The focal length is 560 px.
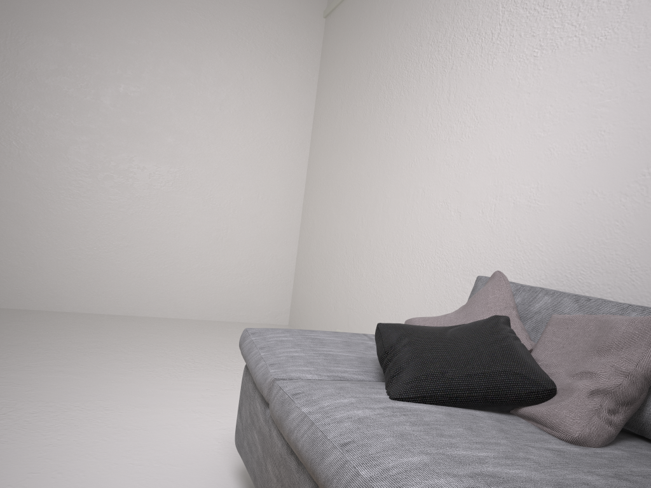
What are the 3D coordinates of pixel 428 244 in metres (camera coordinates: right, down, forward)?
(0.44, 0.00, 3.09)

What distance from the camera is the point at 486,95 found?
2.75 m

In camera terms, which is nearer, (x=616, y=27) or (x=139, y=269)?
(x=616, y=27)

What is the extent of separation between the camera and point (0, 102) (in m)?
4.37

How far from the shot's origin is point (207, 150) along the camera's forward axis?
16.3 ft

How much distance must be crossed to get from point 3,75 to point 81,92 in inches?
21.6

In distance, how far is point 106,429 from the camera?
7.14 ft

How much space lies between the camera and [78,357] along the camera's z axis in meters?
3.21

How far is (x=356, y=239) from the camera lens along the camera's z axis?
403 cm

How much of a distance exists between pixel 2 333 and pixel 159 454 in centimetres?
220

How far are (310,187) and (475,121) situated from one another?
100 inches

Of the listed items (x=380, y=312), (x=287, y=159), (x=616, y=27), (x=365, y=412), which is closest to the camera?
(x=365, y=412)

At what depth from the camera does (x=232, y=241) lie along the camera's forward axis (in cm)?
508

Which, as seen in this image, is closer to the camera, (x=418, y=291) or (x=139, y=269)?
(x=418, y=291)

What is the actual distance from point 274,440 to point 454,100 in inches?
85.4

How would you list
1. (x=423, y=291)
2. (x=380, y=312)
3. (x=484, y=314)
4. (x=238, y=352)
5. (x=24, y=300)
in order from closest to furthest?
(x=484, y=314)
(x=423, y=291)
(x=380, y=312)
(x=238, y=352)
(x=24, y=300)

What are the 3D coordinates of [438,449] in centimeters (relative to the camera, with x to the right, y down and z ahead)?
(17, 38, 105)

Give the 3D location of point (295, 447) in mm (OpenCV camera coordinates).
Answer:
(-112, 437, 1215)

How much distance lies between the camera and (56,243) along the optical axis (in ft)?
14.9

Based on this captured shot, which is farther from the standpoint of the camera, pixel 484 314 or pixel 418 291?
pixel 418 291

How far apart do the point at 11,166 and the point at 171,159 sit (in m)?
1.20

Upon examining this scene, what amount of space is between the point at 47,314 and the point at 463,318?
375cm

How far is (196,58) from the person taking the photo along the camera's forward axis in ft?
16.1
